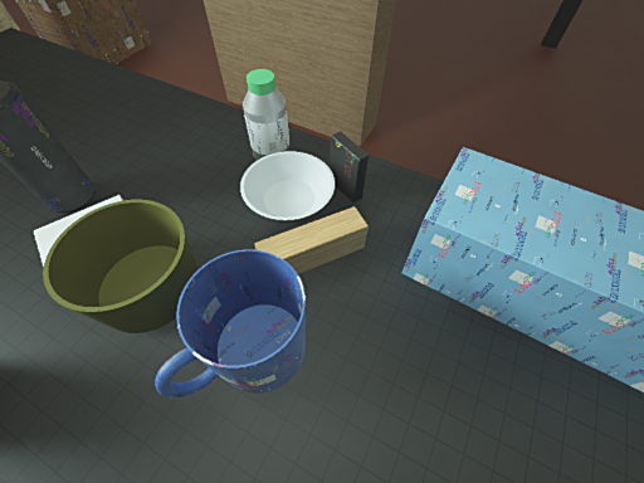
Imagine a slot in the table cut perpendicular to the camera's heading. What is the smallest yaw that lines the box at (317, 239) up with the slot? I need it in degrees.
25
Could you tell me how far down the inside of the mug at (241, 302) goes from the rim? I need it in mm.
91
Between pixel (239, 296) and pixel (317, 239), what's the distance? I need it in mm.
89
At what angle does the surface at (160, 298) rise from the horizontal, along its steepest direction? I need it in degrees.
84
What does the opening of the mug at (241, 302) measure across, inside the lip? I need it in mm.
82
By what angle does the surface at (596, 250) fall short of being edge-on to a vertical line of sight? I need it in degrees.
90
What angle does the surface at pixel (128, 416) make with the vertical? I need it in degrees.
90
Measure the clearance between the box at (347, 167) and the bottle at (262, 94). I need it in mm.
69
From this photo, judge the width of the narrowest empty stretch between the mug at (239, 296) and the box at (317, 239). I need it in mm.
19
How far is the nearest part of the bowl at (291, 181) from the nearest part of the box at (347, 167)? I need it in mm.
6
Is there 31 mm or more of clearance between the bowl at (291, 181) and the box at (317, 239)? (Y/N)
N
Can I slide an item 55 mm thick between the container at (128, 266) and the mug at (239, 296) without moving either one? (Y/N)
N
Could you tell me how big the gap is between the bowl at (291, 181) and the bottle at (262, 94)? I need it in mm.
15
